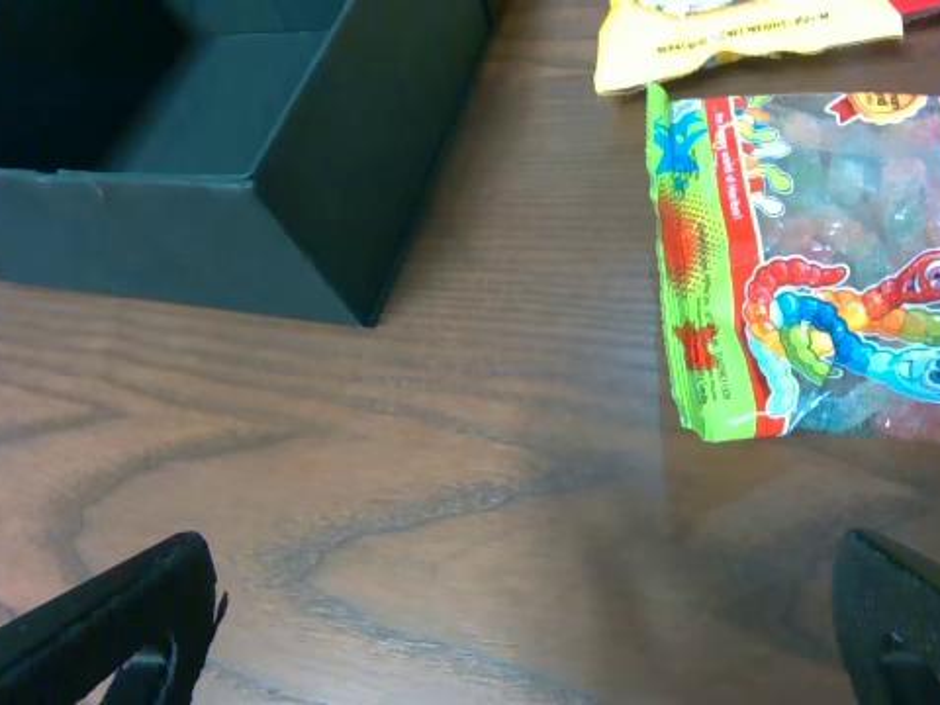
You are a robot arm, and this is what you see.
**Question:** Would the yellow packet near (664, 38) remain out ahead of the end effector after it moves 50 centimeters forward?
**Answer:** no

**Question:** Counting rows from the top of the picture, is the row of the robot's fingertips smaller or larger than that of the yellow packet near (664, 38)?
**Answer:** larger

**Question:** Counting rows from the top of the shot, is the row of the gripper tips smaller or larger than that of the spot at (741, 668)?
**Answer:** smaller

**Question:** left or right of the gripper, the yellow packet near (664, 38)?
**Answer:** right

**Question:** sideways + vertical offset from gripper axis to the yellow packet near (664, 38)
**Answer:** 6.1 centimeters right, 8.0 centimeters up

